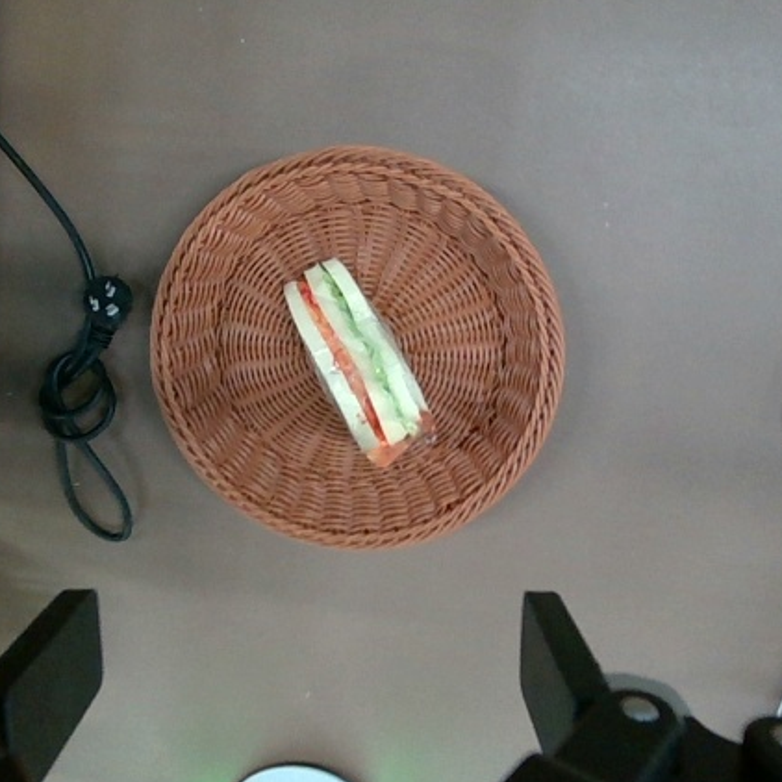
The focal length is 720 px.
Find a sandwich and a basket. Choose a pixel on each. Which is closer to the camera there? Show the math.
Sandwich: pixel (353, 364), depth ~ 46.5 cm
Basket: pixel (238, 378), depth ~ 56.1 cm
Compare the depths: 46.5 < 56.1
Answer: sandwich
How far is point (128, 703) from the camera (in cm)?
67.1
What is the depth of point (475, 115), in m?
0.509
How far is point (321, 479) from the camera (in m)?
0.572
